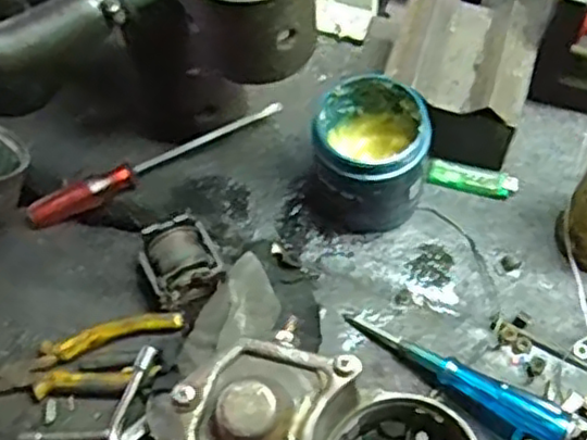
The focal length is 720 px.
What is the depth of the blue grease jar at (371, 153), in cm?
60.0
